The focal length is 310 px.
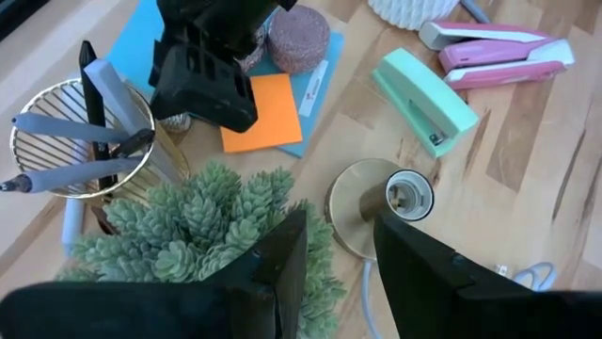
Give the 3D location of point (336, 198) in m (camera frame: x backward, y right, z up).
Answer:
(-0.293, 0.031, -0.024)

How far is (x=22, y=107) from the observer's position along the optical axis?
0.28 metres

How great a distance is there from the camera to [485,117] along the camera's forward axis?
0.35 meters

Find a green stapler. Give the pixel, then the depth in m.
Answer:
(424, 94), 0.295 m

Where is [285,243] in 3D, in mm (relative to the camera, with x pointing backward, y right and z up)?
(-78, -5, -18)

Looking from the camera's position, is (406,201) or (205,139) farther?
(205,139)

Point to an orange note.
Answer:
[263,112]

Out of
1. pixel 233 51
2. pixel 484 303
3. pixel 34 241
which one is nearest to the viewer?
pixel 484 303

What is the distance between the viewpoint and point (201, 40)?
18.6 centimetres

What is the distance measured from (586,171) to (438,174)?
192mm

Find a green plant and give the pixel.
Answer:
[212,226]

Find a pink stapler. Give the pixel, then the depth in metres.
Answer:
(498, 47), 0.346 metres

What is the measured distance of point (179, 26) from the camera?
0.595 feet

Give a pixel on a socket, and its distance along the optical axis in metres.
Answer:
(388, 200), 0.231 metres

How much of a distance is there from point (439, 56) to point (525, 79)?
4.32 inches

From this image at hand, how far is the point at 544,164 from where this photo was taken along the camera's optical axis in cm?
35.0

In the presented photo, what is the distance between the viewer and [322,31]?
0.962ft

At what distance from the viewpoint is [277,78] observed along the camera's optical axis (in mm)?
309

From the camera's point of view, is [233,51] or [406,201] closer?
[233,51]

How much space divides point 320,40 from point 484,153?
0.22 metres

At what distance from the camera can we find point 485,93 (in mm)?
364

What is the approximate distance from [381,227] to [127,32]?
0.33 meters
